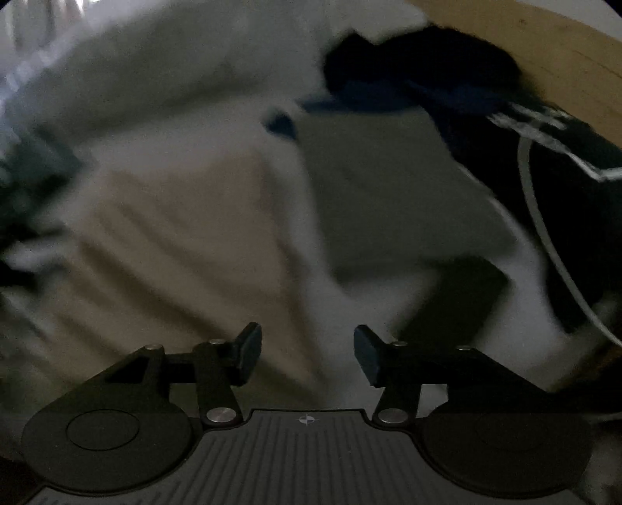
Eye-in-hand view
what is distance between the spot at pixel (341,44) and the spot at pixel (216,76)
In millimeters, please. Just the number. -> 318
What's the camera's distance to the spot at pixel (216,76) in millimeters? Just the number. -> 593
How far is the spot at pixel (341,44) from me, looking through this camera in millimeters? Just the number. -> 568
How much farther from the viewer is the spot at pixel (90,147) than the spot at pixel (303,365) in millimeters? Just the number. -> 299
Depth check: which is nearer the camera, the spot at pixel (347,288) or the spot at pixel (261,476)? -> spot at pixel (261,476)
